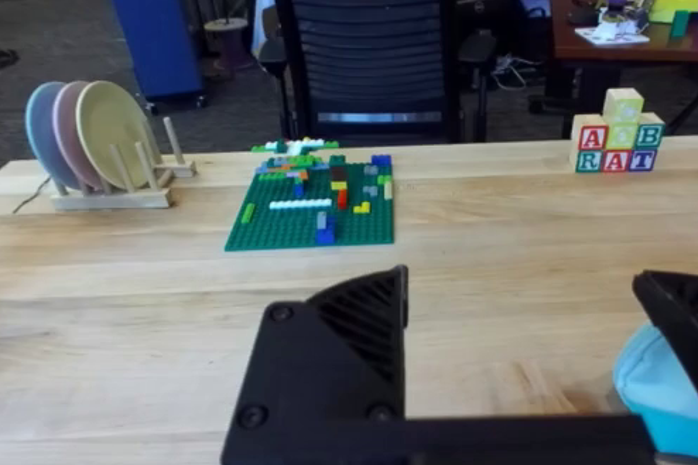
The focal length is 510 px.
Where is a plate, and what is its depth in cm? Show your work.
Location: (38, 115)
Endpoints: (41, 84), (55, 180)
Size in pixels = sqrt((55 - 41)**2 + (180 - 84)**2) = 97 px
Real size ~ 9.7 cm
Distance = focal length * real size / size in pixels = 510 * 9.7 / 97 = 51.0 cm
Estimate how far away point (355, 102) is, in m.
1.475
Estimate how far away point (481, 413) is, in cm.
34.2
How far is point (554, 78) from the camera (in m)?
2.896
